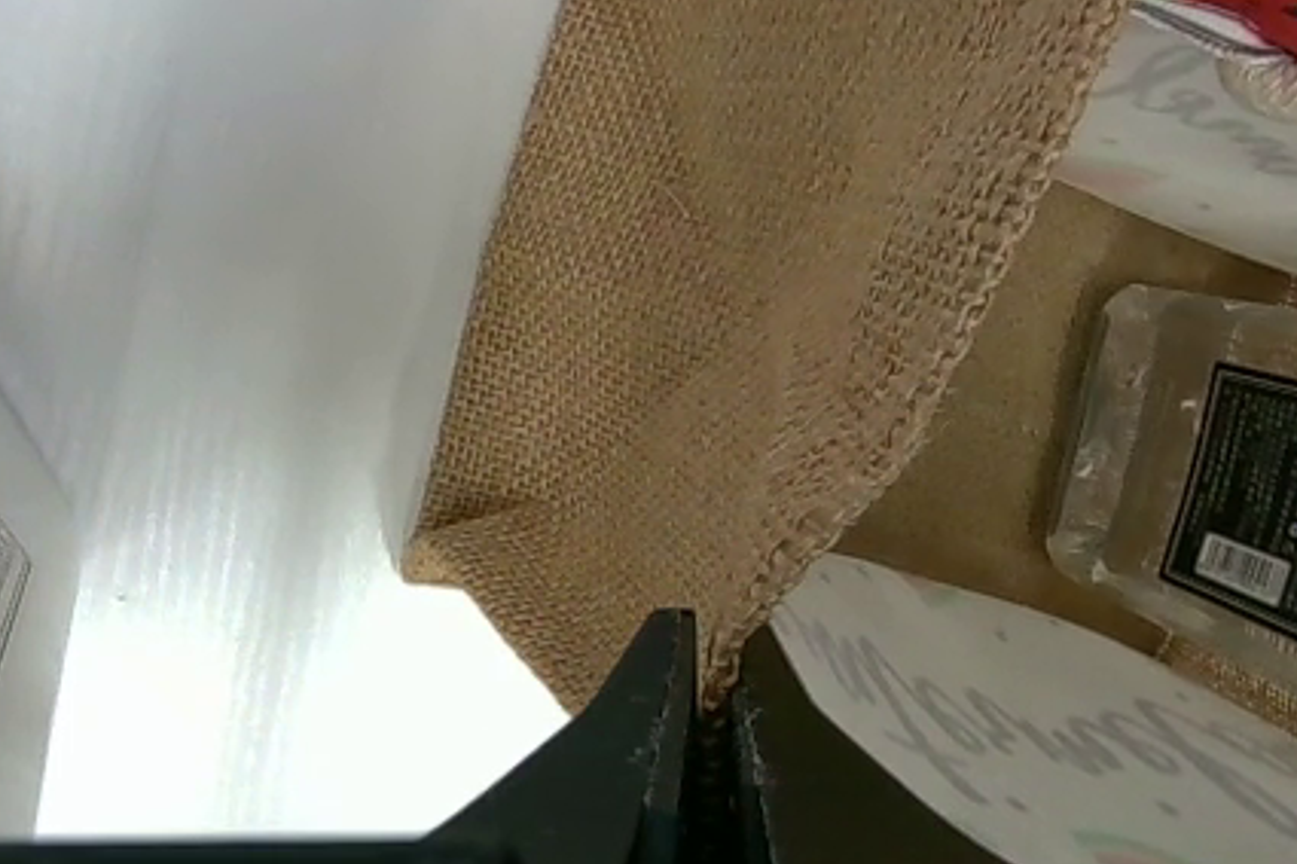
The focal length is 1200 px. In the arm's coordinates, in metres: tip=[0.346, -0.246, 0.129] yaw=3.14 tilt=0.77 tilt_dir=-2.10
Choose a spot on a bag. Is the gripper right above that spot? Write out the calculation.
Bag: at (761, 242)
Where the gripper would land: (587, 555)
Offset right in the image: about 0.022 m
Offset up in the image: about 0.048 m
Image right, in the arm's axes = (cos(yaw), sin(yaw)) = (cos(3.14), sin(3.14)) = (-1.000, 0.002)
Image up, in the arm's axes = (-sin(yaw), cos(yaw)) = (-0.002, -1.000)
Move = offset right * image right + offset up * image up = 0.022 * (-1.000, 0.002) + 0.048 * (-0.002, -1.000) = (-0.022, -0.048) m
Target = tip + move = (0.346, -0.246) + (-0.022, -0.048) = (0.324, -0.294) m
Distance to move = sqrt((-0.022)^2 + (-0.048)^2) = 0.053 m
Lined up (within 0.02 m)? 0.053 >= 0.02, so no
